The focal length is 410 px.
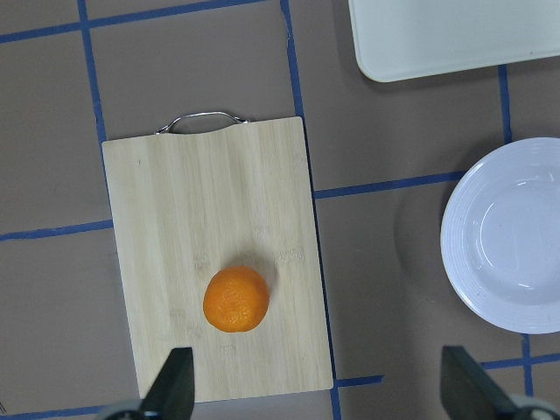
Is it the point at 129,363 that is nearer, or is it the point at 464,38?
the point at 464,38

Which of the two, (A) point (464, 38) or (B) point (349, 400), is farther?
(B) point (349, 400)

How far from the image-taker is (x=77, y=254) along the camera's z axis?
50.3 cm

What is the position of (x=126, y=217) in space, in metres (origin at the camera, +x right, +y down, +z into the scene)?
(-0.187, 0.007, 0.487)

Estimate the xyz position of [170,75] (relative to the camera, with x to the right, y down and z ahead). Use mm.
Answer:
(-134, -162, 484)

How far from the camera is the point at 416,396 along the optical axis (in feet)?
1.665

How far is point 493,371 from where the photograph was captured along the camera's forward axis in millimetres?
503

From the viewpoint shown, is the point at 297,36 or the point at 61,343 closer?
the point at 297,36

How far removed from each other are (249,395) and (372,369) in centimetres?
15.5

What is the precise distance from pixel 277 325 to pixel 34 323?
30.9cm

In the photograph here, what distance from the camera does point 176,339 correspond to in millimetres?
496

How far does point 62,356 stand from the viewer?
0.515m

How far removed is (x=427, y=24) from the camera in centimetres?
46.9

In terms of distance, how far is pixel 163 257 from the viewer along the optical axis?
48.8 cm

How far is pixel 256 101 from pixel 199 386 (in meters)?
0.355

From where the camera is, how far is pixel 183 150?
48.2 centimetres

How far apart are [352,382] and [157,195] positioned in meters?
0.333
